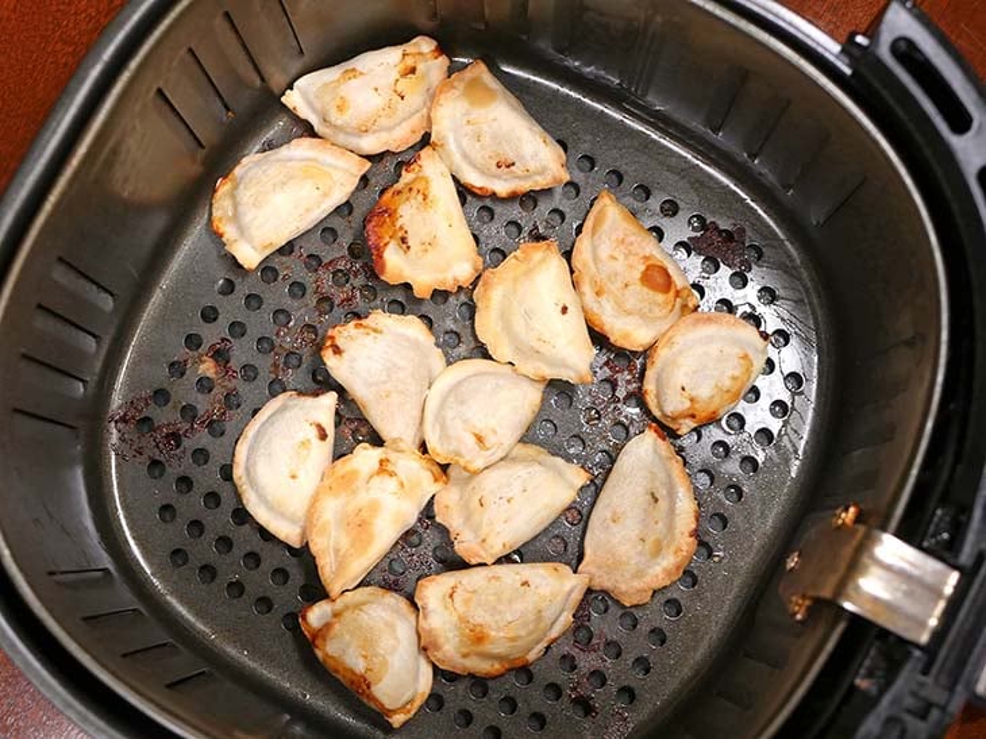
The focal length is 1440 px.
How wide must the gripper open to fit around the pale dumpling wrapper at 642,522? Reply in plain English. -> It measures about 3.5 cm.
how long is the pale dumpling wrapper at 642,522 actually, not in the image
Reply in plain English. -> It's about 5.9 cm long.
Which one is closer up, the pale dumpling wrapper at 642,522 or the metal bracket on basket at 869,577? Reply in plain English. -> The metal bracket on basket is the nearer one.
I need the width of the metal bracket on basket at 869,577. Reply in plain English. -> 2.4 cm wide.
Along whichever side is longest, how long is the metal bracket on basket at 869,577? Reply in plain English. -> Probably 4.5 cm.
